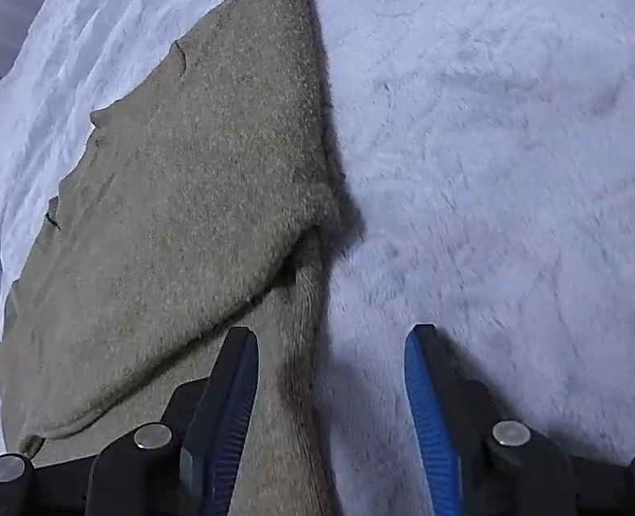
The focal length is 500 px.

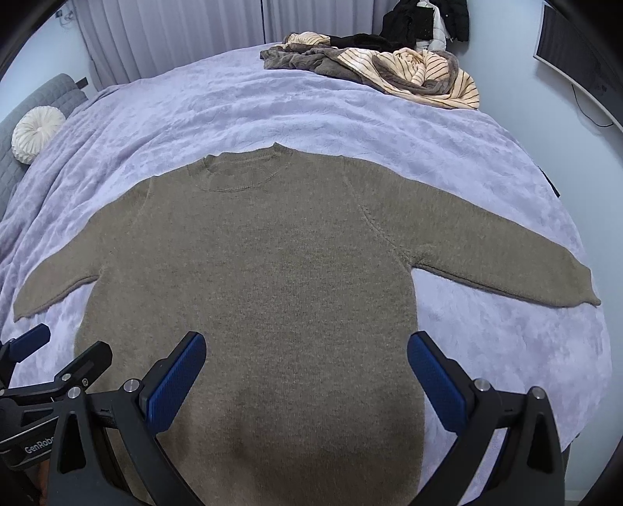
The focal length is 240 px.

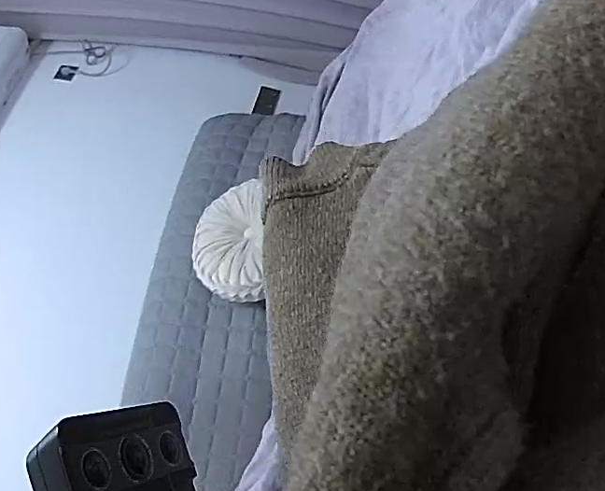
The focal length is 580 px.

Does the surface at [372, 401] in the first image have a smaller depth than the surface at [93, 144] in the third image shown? yes
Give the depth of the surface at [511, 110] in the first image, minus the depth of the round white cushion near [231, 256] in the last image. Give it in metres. -1.412m
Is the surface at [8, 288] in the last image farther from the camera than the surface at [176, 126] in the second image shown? yes
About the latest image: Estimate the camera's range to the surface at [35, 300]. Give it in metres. 1.752m
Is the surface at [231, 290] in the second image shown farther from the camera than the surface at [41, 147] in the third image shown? no
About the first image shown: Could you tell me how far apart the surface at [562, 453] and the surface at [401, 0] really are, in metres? 0.146m
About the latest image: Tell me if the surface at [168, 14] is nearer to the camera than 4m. yes
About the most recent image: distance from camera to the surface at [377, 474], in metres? 0.059m
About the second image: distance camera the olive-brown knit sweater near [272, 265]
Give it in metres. 0.245m
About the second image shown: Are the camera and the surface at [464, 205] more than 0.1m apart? yes
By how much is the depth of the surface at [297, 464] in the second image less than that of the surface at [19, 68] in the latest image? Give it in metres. 2.056m
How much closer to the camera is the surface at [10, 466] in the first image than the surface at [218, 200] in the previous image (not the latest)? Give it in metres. 0.236m
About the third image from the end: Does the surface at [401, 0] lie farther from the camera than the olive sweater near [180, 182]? no
